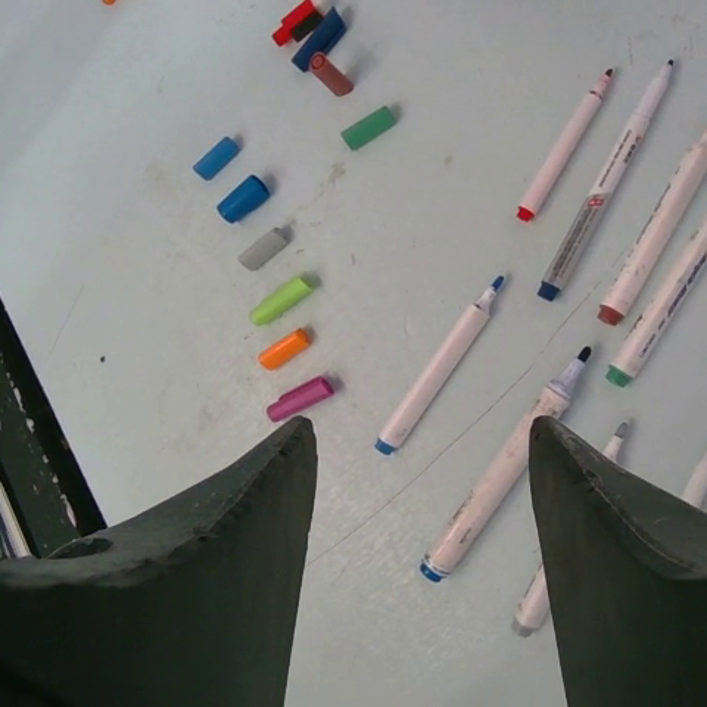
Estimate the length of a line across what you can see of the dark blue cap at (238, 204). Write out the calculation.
Physical size: about 3.3 cm
Endpoints: (224, 218), (262, 183)
Size in the image = sqrt((262 - 224)^2 + (218 - 183)^2) = 52 px
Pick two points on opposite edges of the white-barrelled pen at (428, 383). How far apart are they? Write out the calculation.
Physical size: about 11.1 cm
Endpoints: (381, 451), (503, 277)
Size in the image = sqrt((503 - 381)^2 + (451 - 277)^2) = 213 px
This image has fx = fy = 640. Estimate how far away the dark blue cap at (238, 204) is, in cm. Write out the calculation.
Depth = focal length * physical size / size in the image = 640 * 3.3 / 52 = 40.6 cm
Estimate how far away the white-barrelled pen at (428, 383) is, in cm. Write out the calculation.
Depth = focal length * physical size / size in the image = 640 * 11.1 / 213 = 33.4 cm
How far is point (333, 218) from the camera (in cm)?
37.7
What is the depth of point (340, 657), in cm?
34.1
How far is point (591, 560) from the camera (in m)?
0.093
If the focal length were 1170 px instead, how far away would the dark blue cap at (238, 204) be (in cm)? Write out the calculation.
Depth = focal length * physical size / size in the image = 1170 * 3.3 / 52 = 74.2 cm
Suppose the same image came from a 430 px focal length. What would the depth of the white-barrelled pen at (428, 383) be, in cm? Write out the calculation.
Depth = focal length * physical size / size in the image = 430 * 11.1 / 213 = 22.4 cm
